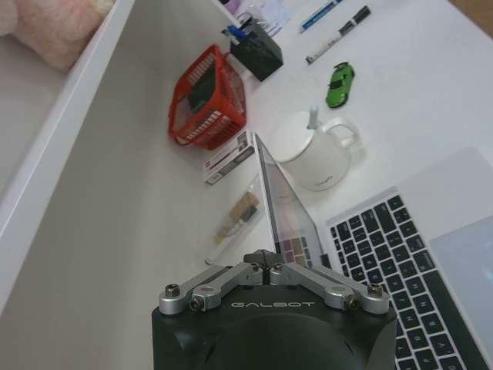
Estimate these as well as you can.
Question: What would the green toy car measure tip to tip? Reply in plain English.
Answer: Around 8.9 centimeters long.

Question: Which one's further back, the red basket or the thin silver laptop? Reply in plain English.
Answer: The red basket, by depth.

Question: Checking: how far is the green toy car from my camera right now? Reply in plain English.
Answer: Estimated at 51.8 centimeters.

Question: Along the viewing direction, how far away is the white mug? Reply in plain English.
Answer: It's roughly 41.5 centimeters from the lens.

